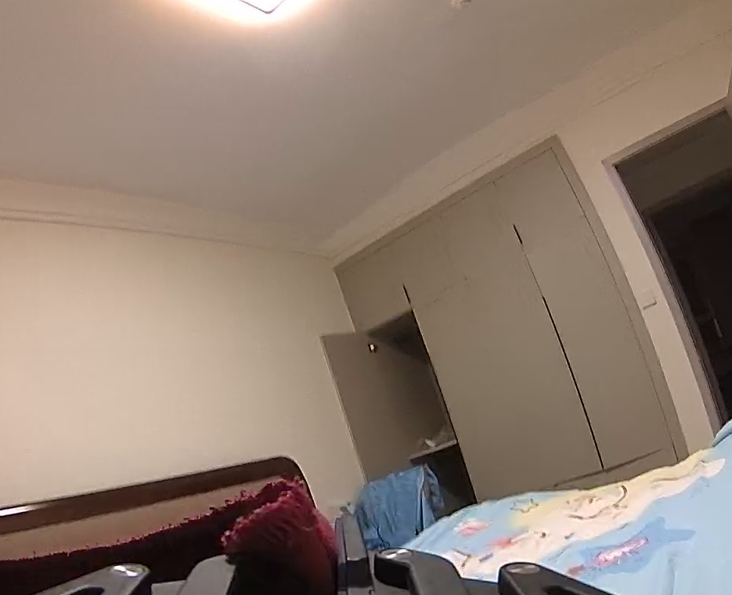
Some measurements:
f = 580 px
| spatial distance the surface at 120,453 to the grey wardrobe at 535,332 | 232 centimetres |
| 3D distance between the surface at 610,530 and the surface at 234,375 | 228 centimetres |
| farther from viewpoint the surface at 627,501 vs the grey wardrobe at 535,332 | the grey wardrobe at 535,332 |
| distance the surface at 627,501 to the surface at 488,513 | 65 centimetres |
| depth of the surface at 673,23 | 277 centimetres |
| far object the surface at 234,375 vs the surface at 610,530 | the surface at 234,375 |
